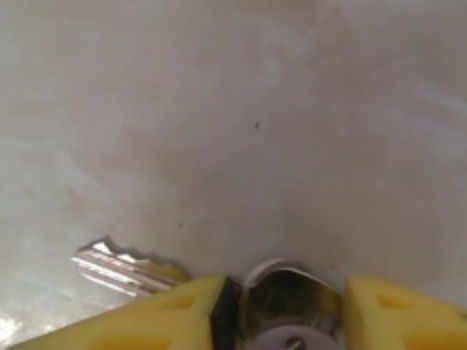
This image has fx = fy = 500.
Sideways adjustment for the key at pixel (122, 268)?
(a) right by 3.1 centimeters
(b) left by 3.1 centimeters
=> b
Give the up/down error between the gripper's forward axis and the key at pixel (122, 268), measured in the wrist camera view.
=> Up by 0.5 centimeters
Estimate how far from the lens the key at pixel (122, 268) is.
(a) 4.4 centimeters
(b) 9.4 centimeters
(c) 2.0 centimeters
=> b
